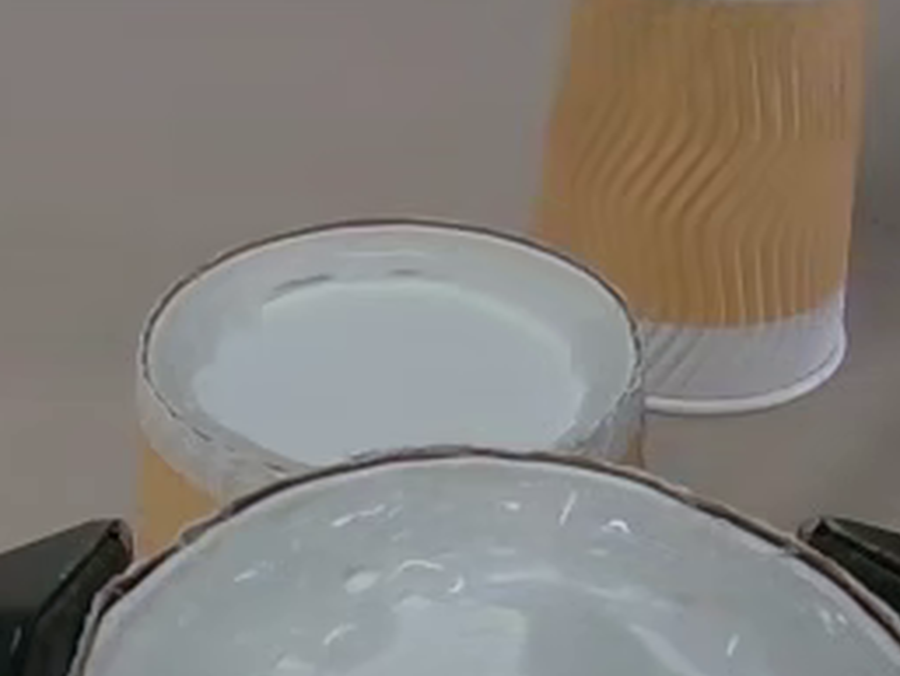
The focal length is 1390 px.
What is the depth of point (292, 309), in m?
0.154
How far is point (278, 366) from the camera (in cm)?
14.7
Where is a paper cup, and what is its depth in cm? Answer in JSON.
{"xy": [702, 169], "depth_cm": 24.8}
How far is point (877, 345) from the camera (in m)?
0.289
